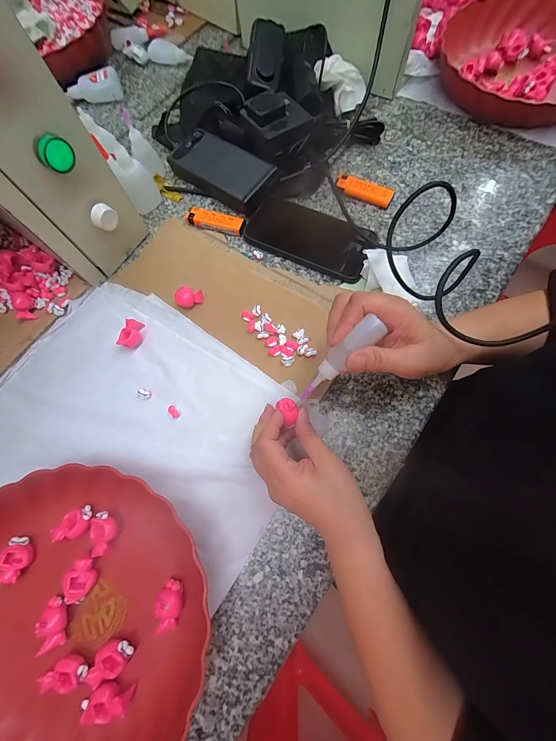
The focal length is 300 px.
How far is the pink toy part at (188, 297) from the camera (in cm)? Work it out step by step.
Opposite edges: (174, 297), (203, 297)
True size: about 3.5 cm
Apparent size = 203 - 174 = 29 px
Depth = focal length * true size / apparent size = 300 * 3.5 / 29 = 36.2 cm
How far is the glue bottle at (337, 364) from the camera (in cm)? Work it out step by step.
Opposite edges: (298, 404), (384, 324)
True size: about 9.9 cm
Apparent size = sqrt((384 - 298)^2 + (404 - 324)^2) = 117 px
Depth = focal length * true size / apparent size = 300 * 9.9 / 117 = 25.4 cm
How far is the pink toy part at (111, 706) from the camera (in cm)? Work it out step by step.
Opposite edges: (81, 723), (135, 684)
True size: about 5.4 cm
Apparent size = sqrt((135 - 81)^2 + (723 - 684)^2) = 67 px
Depth = focal length * true size / apparent size = 300 * 5.4 / 67 = 24.2 cm
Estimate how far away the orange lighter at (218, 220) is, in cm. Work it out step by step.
Opposite edges: (186, 214), (243, 228)
True size: about 8.0 cm
Apparent size = sqrt((243 - 186)^2 + (228 - 214)^2) = 59 px
Depth = focal length * true size / apparent size = 300 * 8.0 / 59 = 40.7 cm
